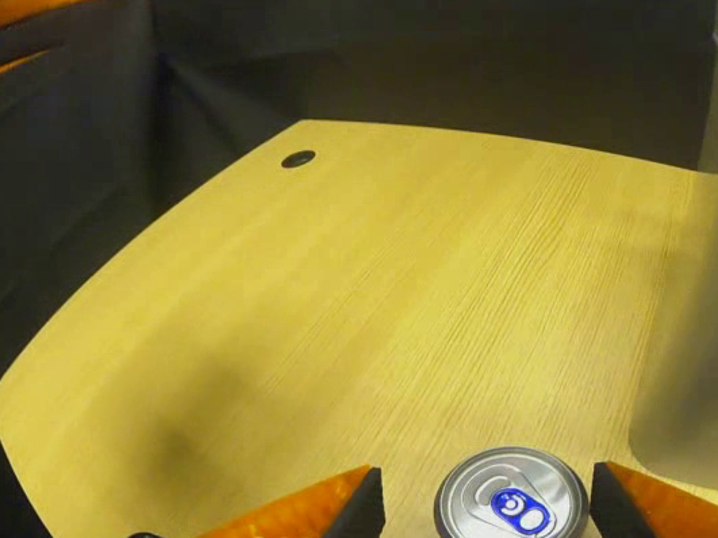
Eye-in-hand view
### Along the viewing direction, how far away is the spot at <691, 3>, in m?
0.258 m

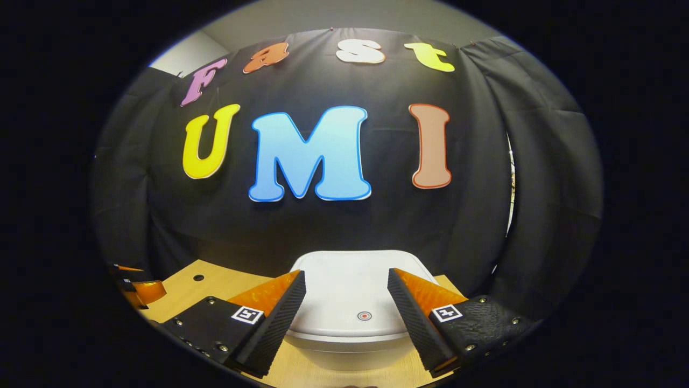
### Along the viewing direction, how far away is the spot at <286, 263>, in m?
0.529 m

